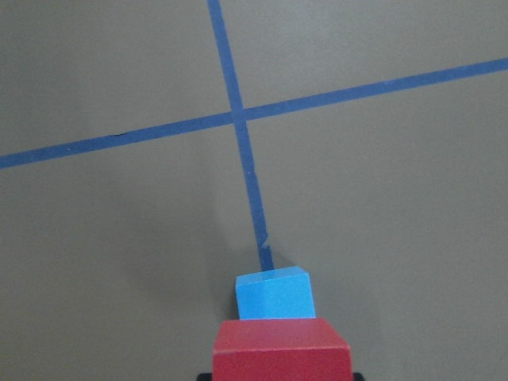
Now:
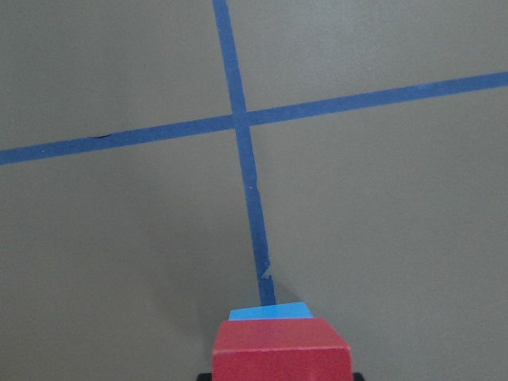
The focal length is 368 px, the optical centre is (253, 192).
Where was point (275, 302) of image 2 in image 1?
[273, 267]
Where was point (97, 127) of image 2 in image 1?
[115, 126]
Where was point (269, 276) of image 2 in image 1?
[267, 246]
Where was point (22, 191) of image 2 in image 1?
[51, 184]
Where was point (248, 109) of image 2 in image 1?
[244, 107]
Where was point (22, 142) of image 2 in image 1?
[50, 141]
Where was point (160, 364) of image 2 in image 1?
[178, 326]
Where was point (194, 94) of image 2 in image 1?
[197, 96]
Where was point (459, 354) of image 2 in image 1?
[430, 304]
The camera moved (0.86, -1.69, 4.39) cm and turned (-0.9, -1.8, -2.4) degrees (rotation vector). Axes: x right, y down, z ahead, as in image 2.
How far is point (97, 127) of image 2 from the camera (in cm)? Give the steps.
Match in image 1: (115, 126)
Lens distortion: small
Corrected for the turn = (115, 126) rotated by (0.9, 1.8, 2.4) degrees = (131, 115)
Shift in x = 131 - 97 = 34 px
Pixels from centre = 131 - 253 = -122 px
Depth = (focal length · move right - pixels from centre · move ahead) / shift = (368 · 0.86 - (-122) · 4.39) / 34 = (316.48 - (-535.58)) / 34 = 852.06 / 34 = 25.1 cm
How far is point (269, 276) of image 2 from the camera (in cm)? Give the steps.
Match in image 1: (267, 246)
Lens distortion: small
Corrected for the turn = (267, 246) rotated by (0.9, 1.8, 2.4) degrees = (276, 241)
Shift in y = 241 - 276 = -35 px
Pixels from centre = 241 - 192 = 49 px
Depth = (focal length · move down - pixels from centre · move ahead) / shift = (368 · (-1.69) - 49 · 4.39) / (-35) = (-621.92 - 215.11) / (-35) = -837.03 / (-35) = 23.9 cm
